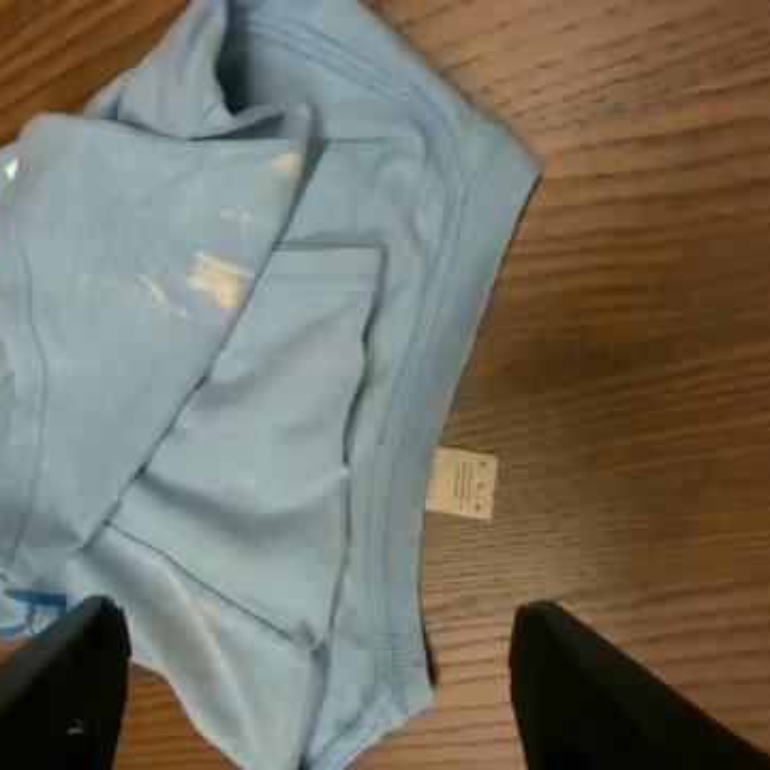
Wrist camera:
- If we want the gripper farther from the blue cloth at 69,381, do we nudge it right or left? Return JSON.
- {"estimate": "right"}
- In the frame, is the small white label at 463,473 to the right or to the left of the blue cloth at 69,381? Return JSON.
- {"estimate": "right"}
